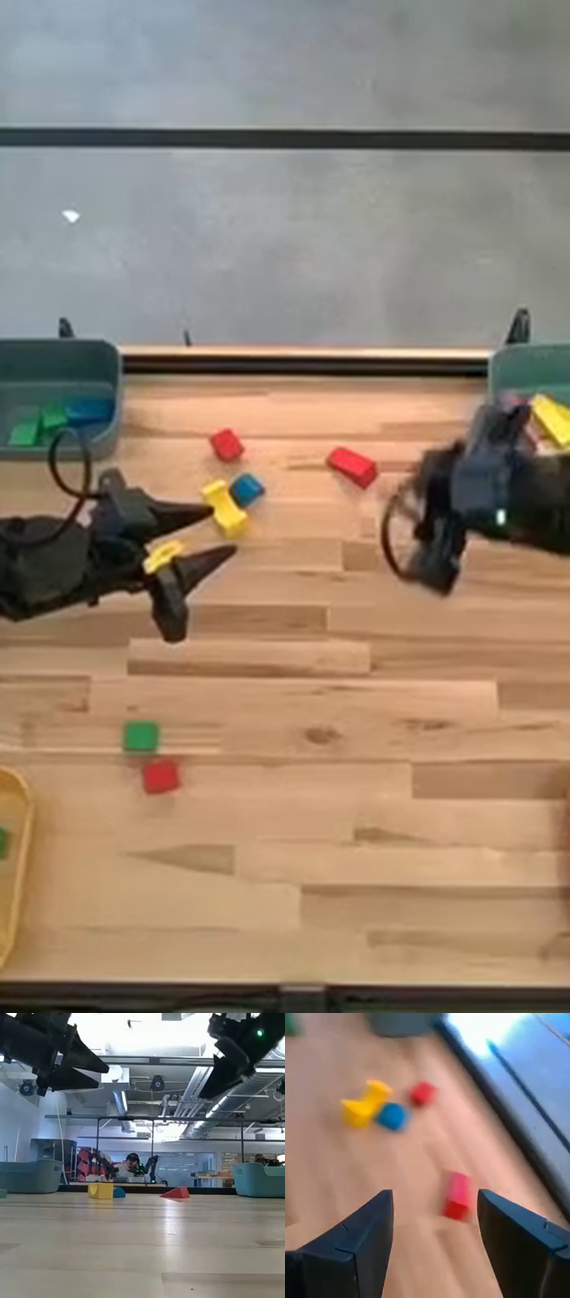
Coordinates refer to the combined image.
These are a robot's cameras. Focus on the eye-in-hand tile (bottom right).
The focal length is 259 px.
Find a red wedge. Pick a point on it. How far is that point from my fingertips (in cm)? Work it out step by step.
Where the fingertips would meet: pixel (439, 1200), depth ≈ 10.9 cm
Red wedge: pixel (456, 1195), depth ≈ 30.7 cm
Forward = object depth − fingertip depth = 30.7 − 10.9 = 19.8 cm
Right of the fingertips ≈ 3.9 cm
Down from the fingertips ≈ 2.8 cm
Distance = √(forward² + right² + down²) = √(19.8² + 3.9² + 2.8²) = 20.4 cm
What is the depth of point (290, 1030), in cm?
38.3
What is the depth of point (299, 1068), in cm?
36.3
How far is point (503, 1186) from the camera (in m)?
0.354
